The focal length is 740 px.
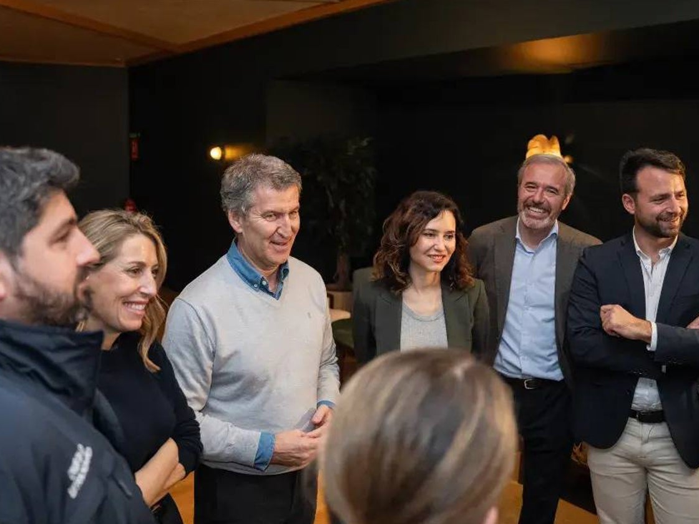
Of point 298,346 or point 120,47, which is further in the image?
point 120,47

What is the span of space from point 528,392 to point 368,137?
5.67 m

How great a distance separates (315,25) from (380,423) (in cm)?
665

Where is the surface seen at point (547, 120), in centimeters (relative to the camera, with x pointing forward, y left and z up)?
(681, -181, 130)

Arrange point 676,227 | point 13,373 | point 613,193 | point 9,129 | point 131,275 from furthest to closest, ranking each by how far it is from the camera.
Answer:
point 9,129, point 613,193, point 676,227, point 131,275, point 13,373

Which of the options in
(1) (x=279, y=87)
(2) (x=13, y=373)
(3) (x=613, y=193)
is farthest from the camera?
(1) (x=279, y=87)

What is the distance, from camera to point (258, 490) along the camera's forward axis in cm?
217

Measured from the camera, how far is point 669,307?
255cm

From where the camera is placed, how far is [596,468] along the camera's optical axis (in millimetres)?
2671

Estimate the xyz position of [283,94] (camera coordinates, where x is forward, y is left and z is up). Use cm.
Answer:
(788, 71, 178)

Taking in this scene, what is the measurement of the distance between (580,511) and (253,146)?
18.3ft

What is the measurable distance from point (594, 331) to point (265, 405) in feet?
3.92

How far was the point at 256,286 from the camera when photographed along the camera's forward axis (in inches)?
85.9

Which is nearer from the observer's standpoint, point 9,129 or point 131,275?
point 131,275

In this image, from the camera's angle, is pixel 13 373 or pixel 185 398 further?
pixel 185 398

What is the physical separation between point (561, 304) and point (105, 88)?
9.59 meters

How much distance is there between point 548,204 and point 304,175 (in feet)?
15.4

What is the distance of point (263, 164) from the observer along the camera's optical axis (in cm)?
220

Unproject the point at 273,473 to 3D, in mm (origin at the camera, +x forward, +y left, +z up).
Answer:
(2168, 222, -620)

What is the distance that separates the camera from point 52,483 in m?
1.13

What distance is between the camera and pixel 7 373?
3.82 ft

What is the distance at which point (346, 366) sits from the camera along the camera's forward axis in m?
6.70

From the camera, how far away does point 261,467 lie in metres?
2.08
